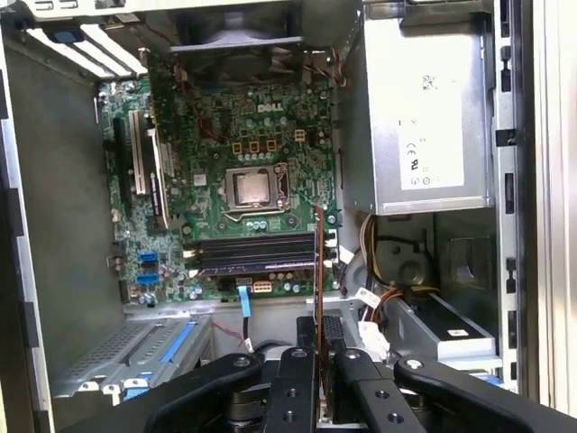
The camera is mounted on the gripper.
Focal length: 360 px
**Question:** point (179, 415) further from lens than point (29, 103)
Reply YES or NO.
**Answer:** NO

**Question:** Where along the depth axis is point (489, 50), counting from the camera?
**Answer:** 22.8 cm

**Question:** Check whether the distance from the camera to point (299, 13) is below 40 cm. Reply YES or NO.
**Answer:** YES

**Question:** What depth would a depth sensor at the camera report for point (101, 391)?
**Answer:** 25.3 cm

**Question:** Let me know whether point (25, 290) is farther from the camera than 40 cm. Reply YES or NO.
**Answer:** NO

**Question:** Between point (29, 103) and point (179, 415), what's the distance?
**Answer:** 29.7 cm

**Question:** From the camera, how far is point (387, 61)?
**Answer:** 23.4 cm

